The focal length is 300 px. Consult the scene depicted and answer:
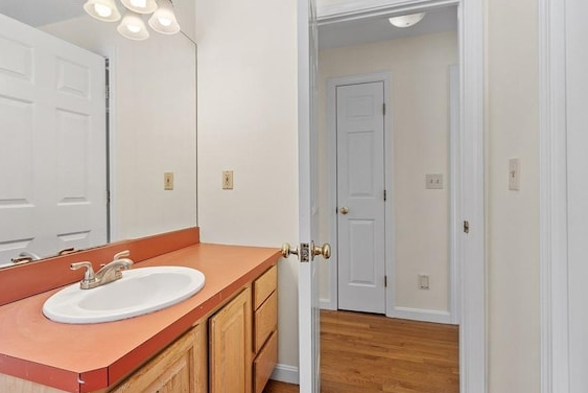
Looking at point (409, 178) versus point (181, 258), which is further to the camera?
point (409, 178)

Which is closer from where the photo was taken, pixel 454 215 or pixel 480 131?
pixel 480 131

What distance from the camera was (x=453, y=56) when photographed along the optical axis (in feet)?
7.71

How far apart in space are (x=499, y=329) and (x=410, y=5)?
155 cm

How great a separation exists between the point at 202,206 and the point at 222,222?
0.17 meters

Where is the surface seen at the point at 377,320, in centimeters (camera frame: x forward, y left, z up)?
(249, -68, -101)

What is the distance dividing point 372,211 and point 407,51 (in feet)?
4.44

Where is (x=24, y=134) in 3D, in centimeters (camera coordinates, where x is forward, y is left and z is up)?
(88, 85, 20)

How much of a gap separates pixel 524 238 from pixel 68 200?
1.65 m

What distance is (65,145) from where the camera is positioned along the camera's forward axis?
1.01 m

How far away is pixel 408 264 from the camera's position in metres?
2.51

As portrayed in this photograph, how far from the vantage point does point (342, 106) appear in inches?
103

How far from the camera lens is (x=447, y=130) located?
7.80 feet

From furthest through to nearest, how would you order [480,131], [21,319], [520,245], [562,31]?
[480,131] > [520,245] > [562,31] > [21,319]

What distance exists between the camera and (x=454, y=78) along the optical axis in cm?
234

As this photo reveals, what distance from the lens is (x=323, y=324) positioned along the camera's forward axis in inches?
94.9

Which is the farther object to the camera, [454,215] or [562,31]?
[454,215]

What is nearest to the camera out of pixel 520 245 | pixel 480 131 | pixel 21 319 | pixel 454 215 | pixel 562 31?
pixel 21 319

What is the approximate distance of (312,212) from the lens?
1047mm

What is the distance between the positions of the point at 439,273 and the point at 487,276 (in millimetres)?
1086

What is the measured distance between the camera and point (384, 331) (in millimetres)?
2300

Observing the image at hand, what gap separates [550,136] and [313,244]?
0.79 meters

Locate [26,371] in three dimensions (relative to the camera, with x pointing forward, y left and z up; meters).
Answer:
(0.56, 0.52, -0.34)
